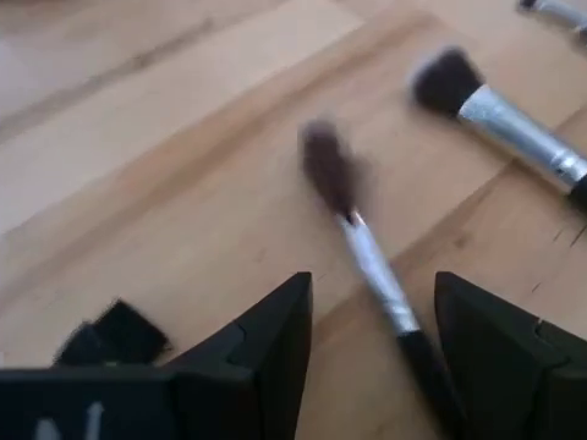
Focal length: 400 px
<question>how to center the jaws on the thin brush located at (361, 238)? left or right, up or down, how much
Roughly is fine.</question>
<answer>4 millimetres to the left / 11 millimetres up.</answer>
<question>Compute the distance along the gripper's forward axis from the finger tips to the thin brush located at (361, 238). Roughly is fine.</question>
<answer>12 millimetres.</answer>
